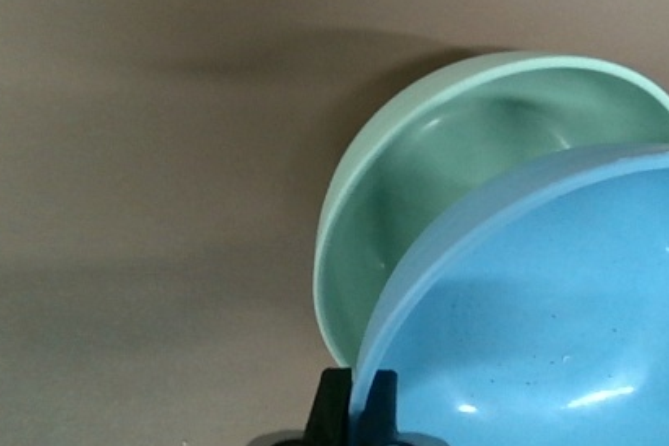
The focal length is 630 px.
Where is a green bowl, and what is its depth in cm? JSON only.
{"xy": [474, 139], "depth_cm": 22.2}
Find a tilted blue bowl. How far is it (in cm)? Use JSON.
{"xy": [653, 327], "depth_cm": 18.4}
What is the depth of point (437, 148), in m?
0.22
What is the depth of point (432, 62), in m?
0.21
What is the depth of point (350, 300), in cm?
21.6
